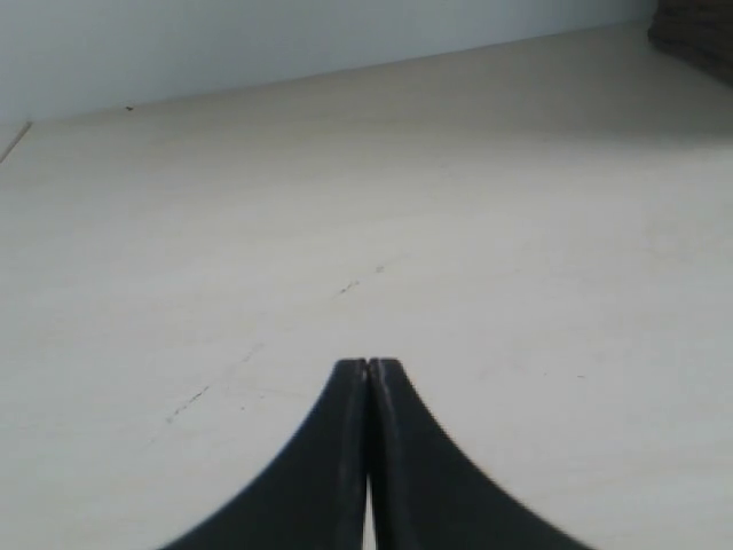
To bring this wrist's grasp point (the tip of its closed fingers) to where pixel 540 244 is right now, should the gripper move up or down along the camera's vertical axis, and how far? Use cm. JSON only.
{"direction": "up", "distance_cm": 3.5}

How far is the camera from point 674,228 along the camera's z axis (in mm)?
384

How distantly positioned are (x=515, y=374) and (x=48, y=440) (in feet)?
0.837

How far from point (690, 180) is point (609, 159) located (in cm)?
6.0

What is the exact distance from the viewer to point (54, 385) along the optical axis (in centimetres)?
33.9

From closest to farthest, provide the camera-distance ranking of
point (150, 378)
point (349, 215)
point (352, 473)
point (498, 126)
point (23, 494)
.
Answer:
point (352, 473)
point (23, 494)
point (150, 378)
point (349, 215)
point (498, 126)

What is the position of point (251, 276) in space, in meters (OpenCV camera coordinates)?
(-0.080, 0.019, 0.397)

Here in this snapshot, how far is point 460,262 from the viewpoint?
0.382m

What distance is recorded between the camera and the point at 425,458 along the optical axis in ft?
0.257

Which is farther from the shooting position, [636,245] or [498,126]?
[498,126]

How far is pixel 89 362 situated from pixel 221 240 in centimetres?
12.9

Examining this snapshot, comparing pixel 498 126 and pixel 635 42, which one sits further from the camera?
pixel 635 42

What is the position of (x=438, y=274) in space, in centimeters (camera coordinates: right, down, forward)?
(4.9, 1.7, 37.5)

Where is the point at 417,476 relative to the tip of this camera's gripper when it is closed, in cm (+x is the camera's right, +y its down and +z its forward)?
(0.5, -0.2, -4.6)

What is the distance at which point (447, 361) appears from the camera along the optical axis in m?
0.318

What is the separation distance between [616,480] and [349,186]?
29.8 centimetres

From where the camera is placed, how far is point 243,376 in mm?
326

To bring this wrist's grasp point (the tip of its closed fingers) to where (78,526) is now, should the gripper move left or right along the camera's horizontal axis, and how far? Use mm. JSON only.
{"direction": "left", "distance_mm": 136}

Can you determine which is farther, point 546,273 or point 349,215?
point 349,215

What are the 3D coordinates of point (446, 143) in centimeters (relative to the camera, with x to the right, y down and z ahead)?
(7.4, -9.6, 51.2)

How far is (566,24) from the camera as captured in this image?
0.680m

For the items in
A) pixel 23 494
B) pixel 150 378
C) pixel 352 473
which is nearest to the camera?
pixel 352 473

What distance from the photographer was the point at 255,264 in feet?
1.334

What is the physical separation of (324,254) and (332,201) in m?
0.070

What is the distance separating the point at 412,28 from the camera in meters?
0.655

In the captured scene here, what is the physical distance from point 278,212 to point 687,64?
44.8cm

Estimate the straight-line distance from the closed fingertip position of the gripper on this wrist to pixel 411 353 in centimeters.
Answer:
20.9
